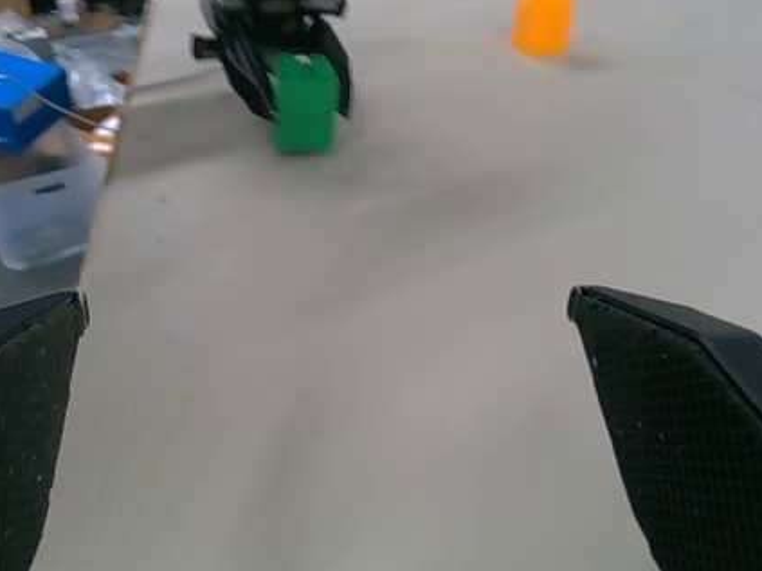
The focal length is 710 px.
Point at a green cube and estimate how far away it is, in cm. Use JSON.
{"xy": [305, 101], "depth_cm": 35.5}
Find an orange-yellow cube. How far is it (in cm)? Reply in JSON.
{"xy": [544, 20], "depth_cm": 50.9}
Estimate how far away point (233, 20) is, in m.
0.393
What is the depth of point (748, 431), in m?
0.065
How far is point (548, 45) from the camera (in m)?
0.520
